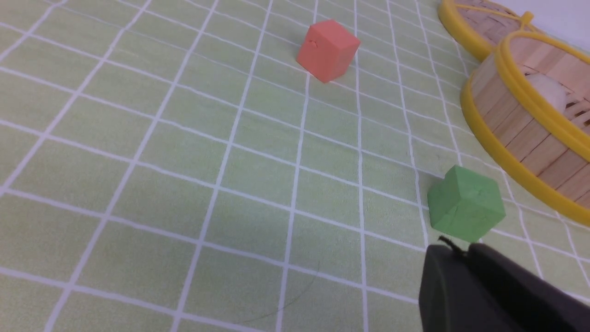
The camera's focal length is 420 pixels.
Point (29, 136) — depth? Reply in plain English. The range from the camera to point (29, 136) is 0.222 m.
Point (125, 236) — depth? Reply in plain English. The range from the camera to point (125, 236) is 0.205 m.
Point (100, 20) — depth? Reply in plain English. The range from the camera to point (100, 20) is 0.307 m.
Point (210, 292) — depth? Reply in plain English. The range from the camera to point (210, 292) is 0.202 m.
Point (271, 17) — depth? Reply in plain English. The range from the camera to point (271, 17) is 0.412 m.
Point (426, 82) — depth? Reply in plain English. The range from the camera to point (426, 82) is 0.447 m.
